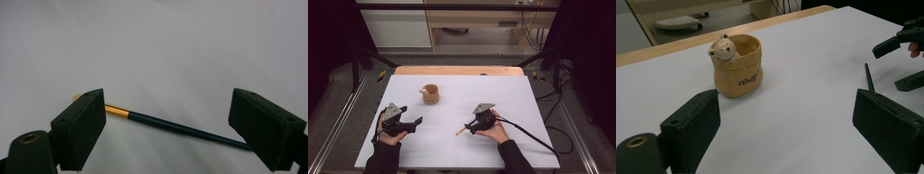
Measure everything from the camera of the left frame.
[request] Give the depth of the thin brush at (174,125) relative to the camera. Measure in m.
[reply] About 0.134 m.
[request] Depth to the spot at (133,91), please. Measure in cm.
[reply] About 15.2 cm.
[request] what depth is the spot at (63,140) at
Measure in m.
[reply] About 0.063 m.
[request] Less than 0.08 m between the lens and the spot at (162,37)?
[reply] Nope.
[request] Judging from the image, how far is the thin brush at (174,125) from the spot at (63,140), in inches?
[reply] About 3.5 in.
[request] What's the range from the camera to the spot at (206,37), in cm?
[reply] About 18.9 cm.
